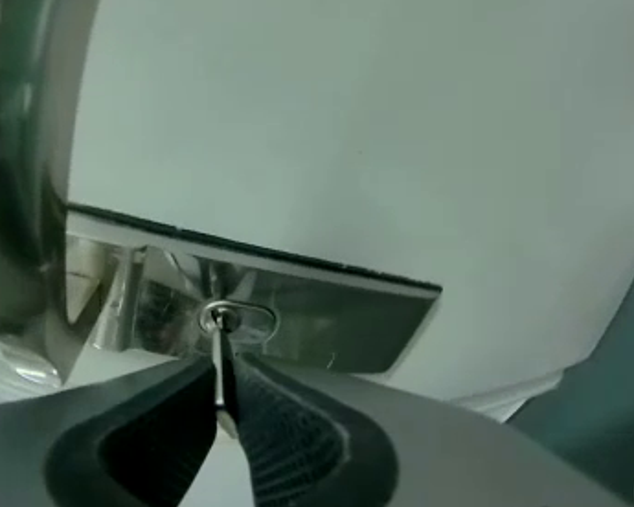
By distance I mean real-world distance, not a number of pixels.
line length pixel column 357, row 197 to pixel column 452, row 331 = 16 cm
3D distance between pixel column 188, row 175 and pixel column 285, row 52 = 7 cm
far object pixel column 249, row 210 vs pixel column 452, row 331 = pixel column 452, row 331
pixel column 285, row 52 distance to camera = 10 cm
more distant: pixel column 190, row 258 or pixel column 318, row 315 = pixel column 318, row 315
pixel column 188, row 175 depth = 10 cm
depth at pixel column 357, row 197 = 14 cm
